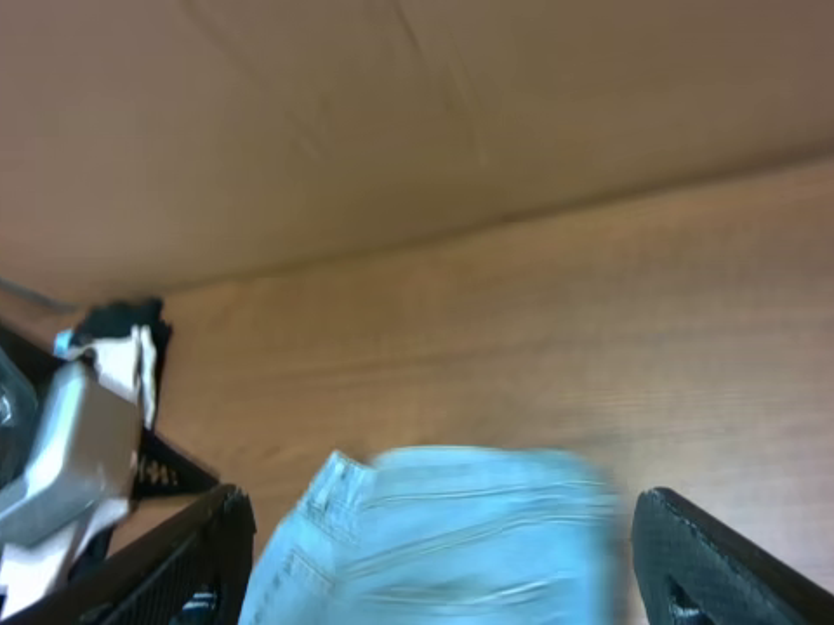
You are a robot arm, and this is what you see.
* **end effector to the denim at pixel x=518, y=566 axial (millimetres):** 201
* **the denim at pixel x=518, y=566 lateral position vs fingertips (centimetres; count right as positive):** +5.1
